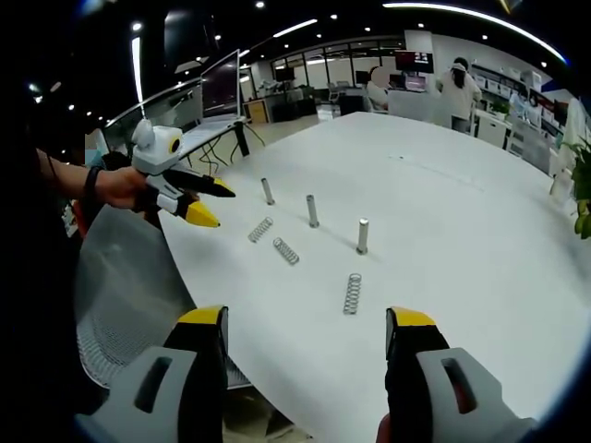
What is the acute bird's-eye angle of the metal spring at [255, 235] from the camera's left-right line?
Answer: 53°
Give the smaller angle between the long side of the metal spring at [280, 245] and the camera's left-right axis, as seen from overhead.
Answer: 56°
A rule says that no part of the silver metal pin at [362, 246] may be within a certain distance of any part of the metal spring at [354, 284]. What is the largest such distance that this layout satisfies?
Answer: 4cm
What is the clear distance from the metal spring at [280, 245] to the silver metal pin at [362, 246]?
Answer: 9cm
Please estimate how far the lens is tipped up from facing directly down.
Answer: 51°
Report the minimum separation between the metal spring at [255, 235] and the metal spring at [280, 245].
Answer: 3cm
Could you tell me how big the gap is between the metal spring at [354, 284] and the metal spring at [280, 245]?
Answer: 8cm
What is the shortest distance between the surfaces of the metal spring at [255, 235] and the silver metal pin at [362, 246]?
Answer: 16cm
